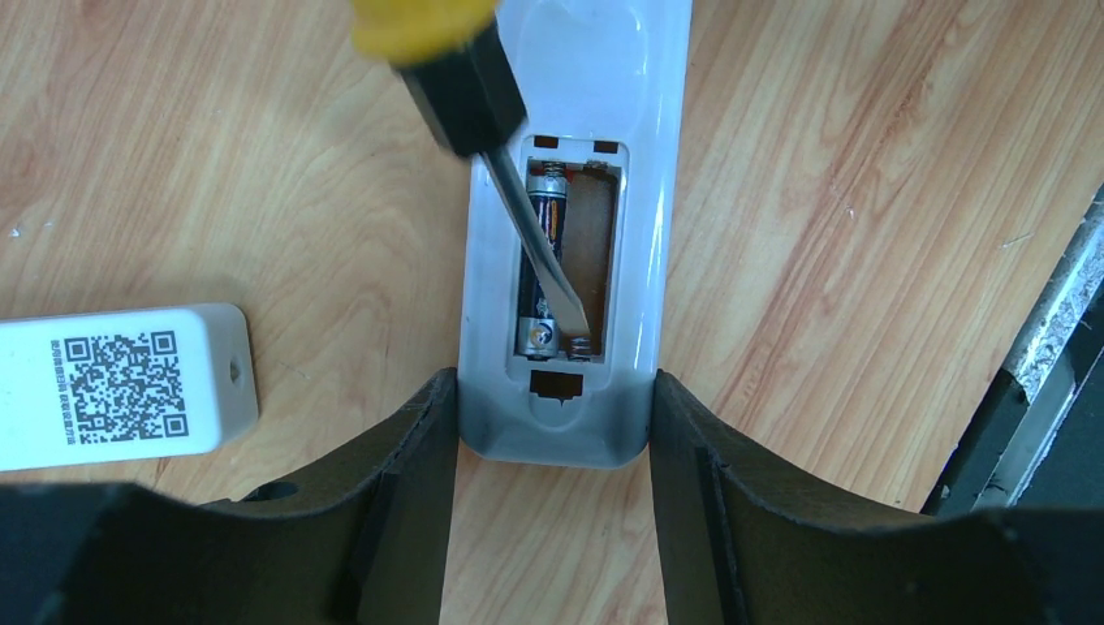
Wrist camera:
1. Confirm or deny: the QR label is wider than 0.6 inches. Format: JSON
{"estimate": true}
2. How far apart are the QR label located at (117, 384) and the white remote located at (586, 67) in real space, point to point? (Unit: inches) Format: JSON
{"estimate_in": 5.1}
